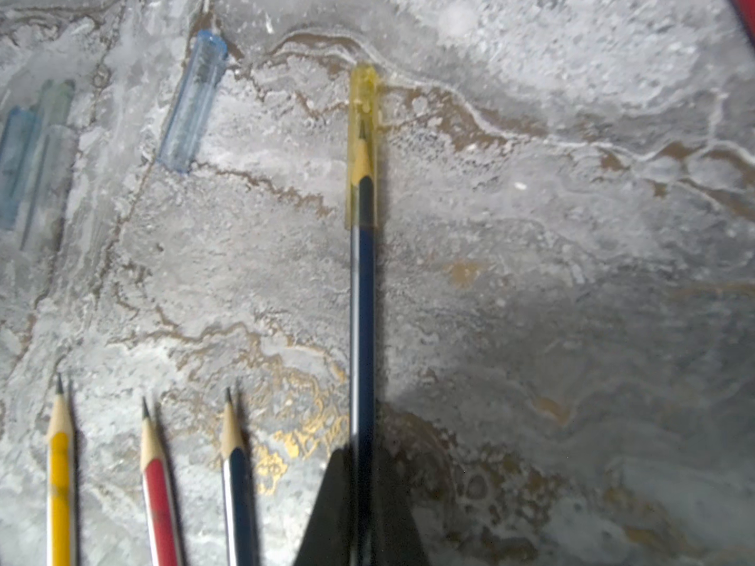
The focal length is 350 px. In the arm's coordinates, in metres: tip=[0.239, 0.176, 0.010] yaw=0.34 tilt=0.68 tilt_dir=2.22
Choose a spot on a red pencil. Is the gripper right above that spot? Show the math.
Red pencil: at (165, 546)
Going straight down, the gripper lands at: (371, 472)
Error right in the image ≈ -0.066 m
Error up in the image ≈ -0.027 m
Image right, in the arm's axes = (cos(yaw), sin(yaw)) = (cos(0.34), sin(0.34)) = (0.943, 0.333)
Image up, in the arm's axes = (-sin(yaw), cos(yaw)) = (-0.333, 0.943)
Move = error right × image right + error up × image up = -0.066 × (0.943, 0.333) + (-0.027) × (-0.333, 0.943) = (-0.053, -0.047) m
New position = tip + move = (0.239, 0.176) + (-0.053, -0.047) = (0.186, 0.129) m
Length of the move = √((-0.053)² + (-0.047)²) = 0.071 m
Lined up (within 0.02 m)? 0.071 ≥ 0.02, so no
